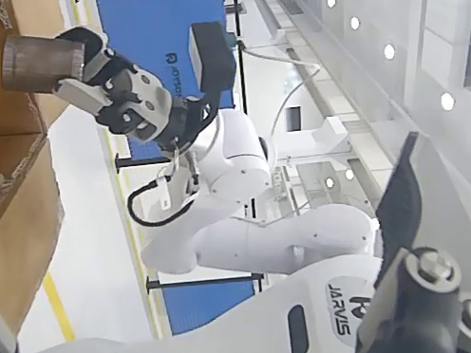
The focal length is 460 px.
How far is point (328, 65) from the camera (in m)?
8.654
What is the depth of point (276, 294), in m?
0.579
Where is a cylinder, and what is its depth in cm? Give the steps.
Location: (34, 62)
Edge pixels: (2, 61), (82, 69)
Size in the image = √((82 − 2)² + (69 − 61)²) = 80 px
Real size ≈ 6.8 cm
Depth = focal length × real size / size in the image = 460 × 6.8 / 80 = 39.1 cm
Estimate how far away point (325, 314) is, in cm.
49.6
